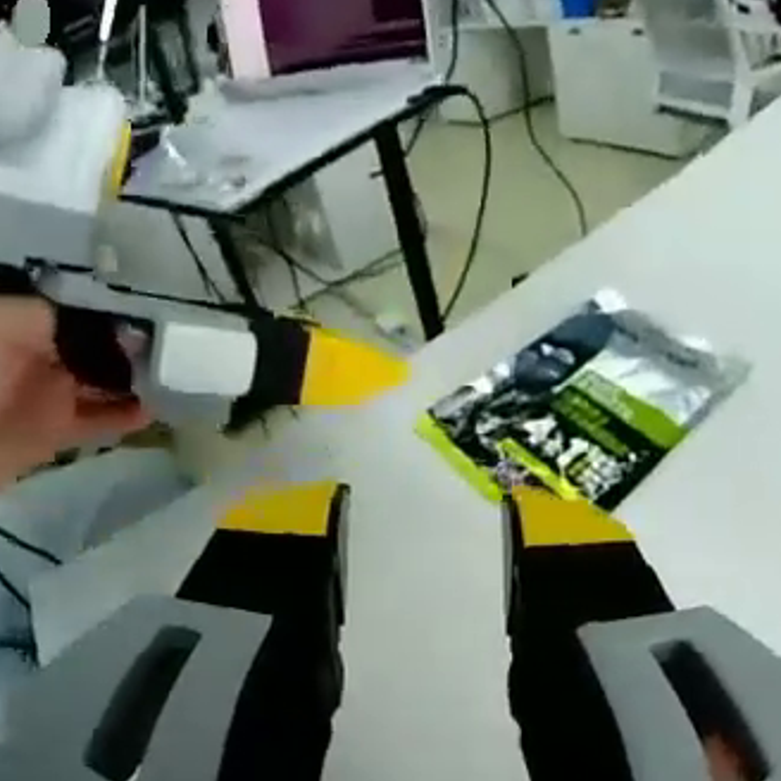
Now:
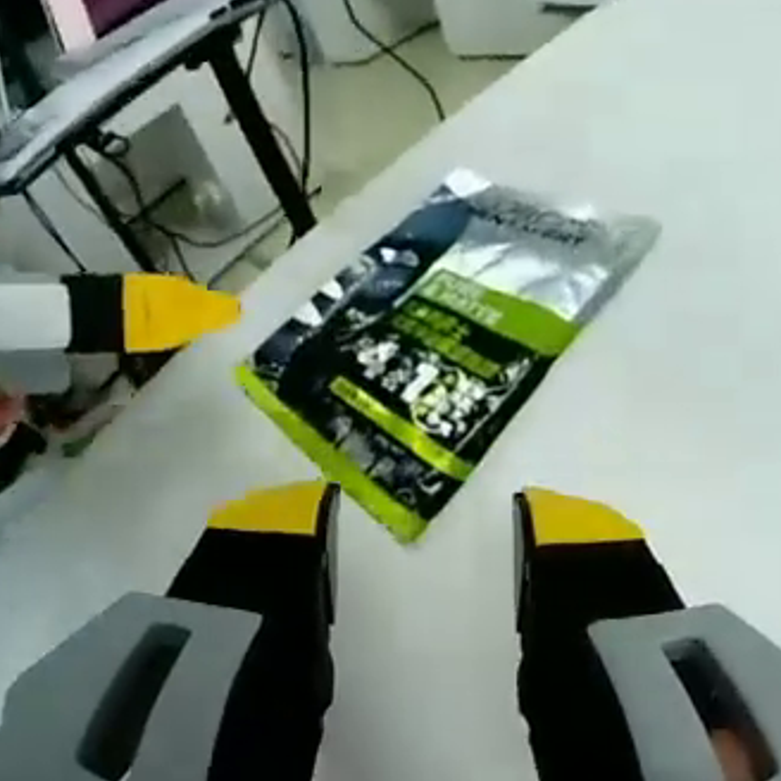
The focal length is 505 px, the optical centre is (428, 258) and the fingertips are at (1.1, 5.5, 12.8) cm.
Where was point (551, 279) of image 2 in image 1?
[670, 392]
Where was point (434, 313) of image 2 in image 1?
[584, 402]
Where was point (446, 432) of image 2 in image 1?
[590, 490]
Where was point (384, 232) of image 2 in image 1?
[545, 330]
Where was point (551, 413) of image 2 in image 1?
[660, 488]
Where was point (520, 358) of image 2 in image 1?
[643, 447]
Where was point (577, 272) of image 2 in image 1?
[689, 390]
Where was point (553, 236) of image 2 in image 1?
[674, 359]
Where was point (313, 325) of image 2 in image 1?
[484, 394]
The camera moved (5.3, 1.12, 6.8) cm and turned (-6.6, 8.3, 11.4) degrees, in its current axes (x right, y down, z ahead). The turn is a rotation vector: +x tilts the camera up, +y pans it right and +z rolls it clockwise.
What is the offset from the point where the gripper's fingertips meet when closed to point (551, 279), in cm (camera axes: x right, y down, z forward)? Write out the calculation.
Match in image 1: (670, 392)
Lens distortion: too large to triangulate
Depth by eye: about 19.5 cm
Right of the camera = (x - centre x) * depth / focal length = (551 - 428) * 19.5 / 505 = 4.7 cm
Down from the camera = (y - centre y) * depth / focal length = (279 - 258) * 19.5 / 505 = 0.8 cm
From the fingertips = (right, down, depth) - fingertips = (4.7, 0.8, 19.5) - (1.1, 5.5, 12.8) = (3.6, -4.7, 6.7) cm
Between the fingers? no
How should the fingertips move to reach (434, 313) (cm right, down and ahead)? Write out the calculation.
Match in image 1: (584, 402)
Lens distortion: too large to triangulate
Depth by eye: about 19.8 cm
Right of the camera = (x - centre x) * depth / focal length = (434 - 428) * 19.8 / 505 = 0.2 cm
Down from the camera = (y - centre y) * depth / focal length = (313 - 258) * 19.8 / 505 = 2.2 cm
From the fingertips = (right, down, depth) - fingertips = (0.2, 2.2, 19.8) - (1.1, 5.5, 12.8) = (-0.9, -3.3, 7.0) cm
Between the fingers? no
